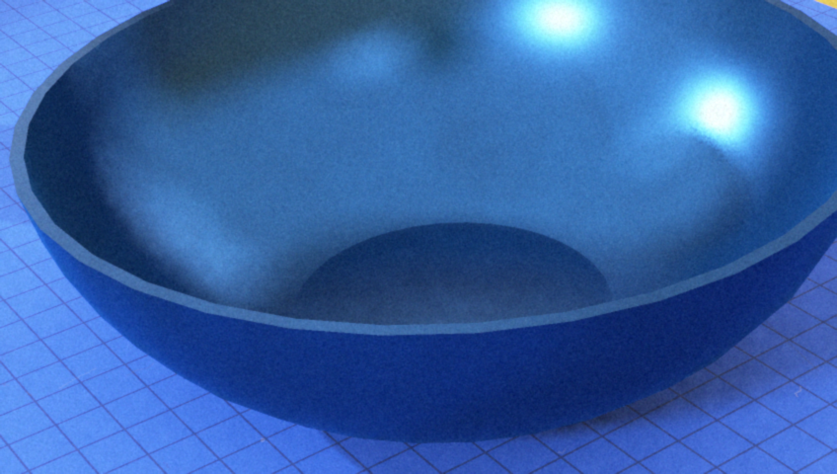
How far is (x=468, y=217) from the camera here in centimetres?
40.4

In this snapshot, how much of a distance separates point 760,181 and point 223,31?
14.0 cm

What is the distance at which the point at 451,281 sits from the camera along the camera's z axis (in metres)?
0.379

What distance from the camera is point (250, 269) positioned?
38.4 centimetres

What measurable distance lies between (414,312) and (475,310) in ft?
0.046

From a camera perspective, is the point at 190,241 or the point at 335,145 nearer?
the point at 190,241

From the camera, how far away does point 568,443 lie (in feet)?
1.084

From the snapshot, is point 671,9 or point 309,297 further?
point 671,9

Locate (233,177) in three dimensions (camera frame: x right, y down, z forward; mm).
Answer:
(-46, -15, 400)

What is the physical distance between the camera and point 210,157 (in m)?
0.399

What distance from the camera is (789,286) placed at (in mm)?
297

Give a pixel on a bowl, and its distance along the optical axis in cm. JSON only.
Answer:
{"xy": [437, 198], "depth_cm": 41.1}

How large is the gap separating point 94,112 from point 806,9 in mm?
252

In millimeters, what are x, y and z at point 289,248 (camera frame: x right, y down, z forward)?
(-32, 3, 393)

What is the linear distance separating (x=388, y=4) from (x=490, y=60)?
3.1cm

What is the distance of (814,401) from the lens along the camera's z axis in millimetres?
338

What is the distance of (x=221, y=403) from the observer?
0.349 metres

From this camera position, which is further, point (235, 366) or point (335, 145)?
point (335, 145)
